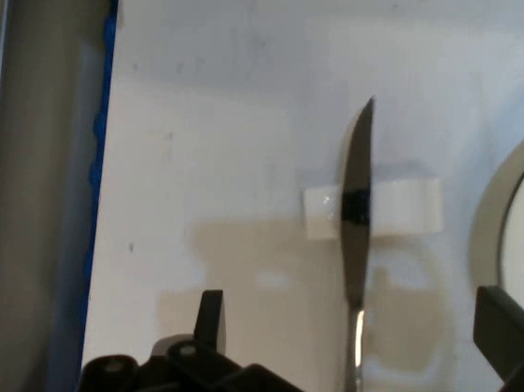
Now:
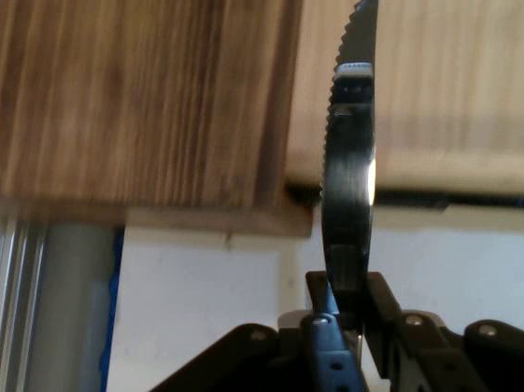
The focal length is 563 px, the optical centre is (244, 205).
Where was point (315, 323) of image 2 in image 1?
on the gripper
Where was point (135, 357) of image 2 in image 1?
[149, 75]
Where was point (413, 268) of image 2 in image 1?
out of view
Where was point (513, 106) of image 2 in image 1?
out of view
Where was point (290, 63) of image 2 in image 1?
out of view
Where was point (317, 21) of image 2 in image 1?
out of view
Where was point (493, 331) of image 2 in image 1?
on the gripper
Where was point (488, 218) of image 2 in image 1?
out of view
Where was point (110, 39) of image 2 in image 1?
out of view
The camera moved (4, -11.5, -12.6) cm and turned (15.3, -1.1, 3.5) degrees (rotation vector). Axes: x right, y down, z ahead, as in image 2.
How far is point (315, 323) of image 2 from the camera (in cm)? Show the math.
Same point in image 1: it moves with the camera, so can't triangulate
Depth ~ 13.2 cm
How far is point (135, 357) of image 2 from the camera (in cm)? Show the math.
Same point in image 1: (149, 75)
Lens distortion: small
Corrected for the turn = (149, 75) rotated by (-15.3, 1.1, -3.5) degrees = (159, 233)
Shift in y = 233 - 357 = -124 px
Pixels from centre = 233 - 205 = 28 px
Depth = (focal length * move down - pixels from centre * move ahead) / shift = (563 * (-11.5) - 28 * (-12.6)) / (-124) = (-6474.5 - (-352.8)) / (-124) = -6121.7 / (-124) = 49.4 cm
